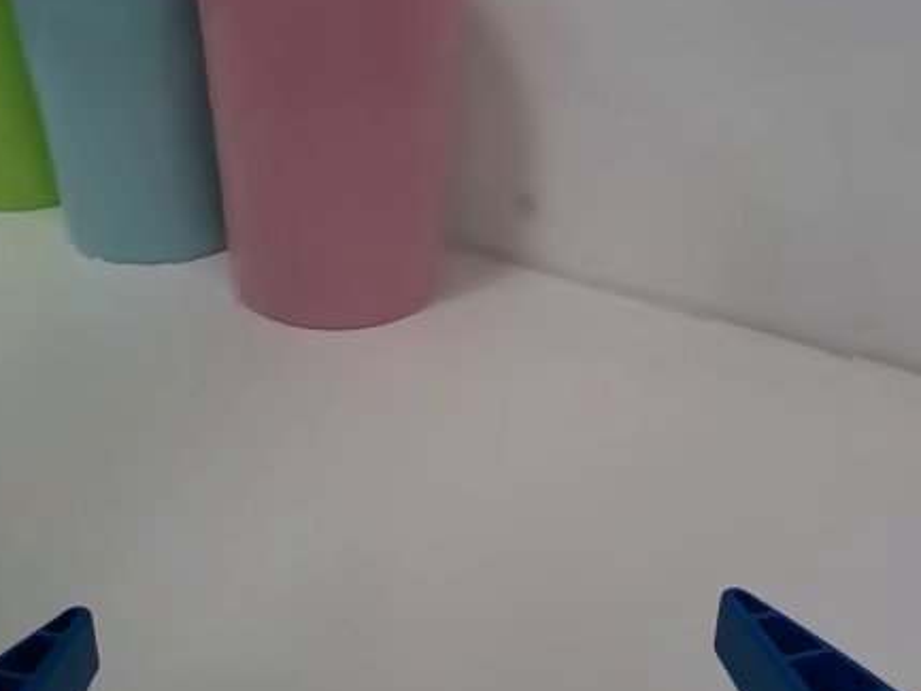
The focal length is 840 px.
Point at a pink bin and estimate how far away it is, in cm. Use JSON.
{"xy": [330, 90], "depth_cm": 45.8}
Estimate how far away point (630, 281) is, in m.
0.593
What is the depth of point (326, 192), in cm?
49.2
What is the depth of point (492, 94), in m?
0.579
